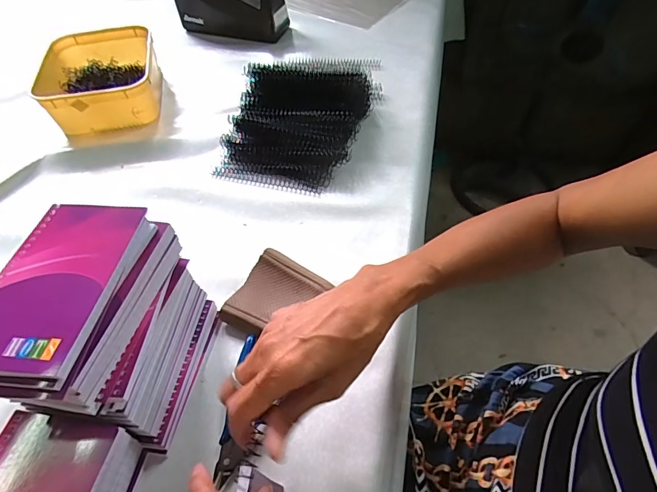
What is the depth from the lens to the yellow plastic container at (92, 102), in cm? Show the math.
Edge pixels: (31, 86), (162, 86)
Real size across the line of sight: about 20.6 cm
Size in the image = 162 - 31 = 131 px
Focal length: about 400 px
Distance from the camera = focal length * real size / size in the image = 400 * 20.6 / 131 = 62.9 cm
